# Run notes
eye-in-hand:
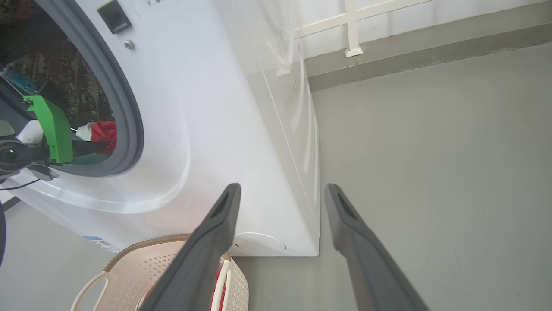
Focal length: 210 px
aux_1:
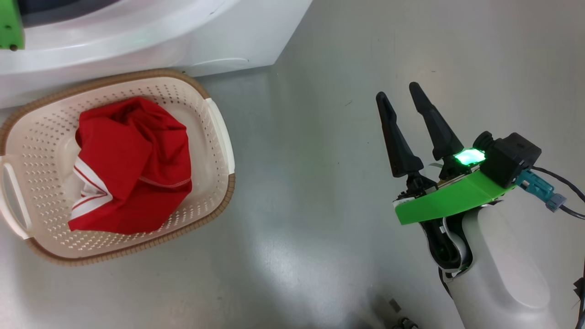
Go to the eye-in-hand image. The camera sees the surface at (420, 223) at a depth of 38.2 cm.
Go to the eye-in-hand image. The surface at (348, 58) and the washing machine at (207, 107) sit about 79.5 cm from each other.
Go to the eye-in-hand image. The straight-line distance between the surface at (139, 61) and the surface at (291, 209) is 23.4 cm.
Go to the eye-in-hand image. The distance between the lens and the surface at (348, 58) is 82.1 cm.
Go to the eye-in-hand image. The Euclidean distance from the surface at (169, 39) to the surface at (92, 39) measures 8.6 cm.
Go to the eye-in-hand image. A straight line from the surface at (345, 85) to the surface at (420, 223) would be 60.3 cm long.
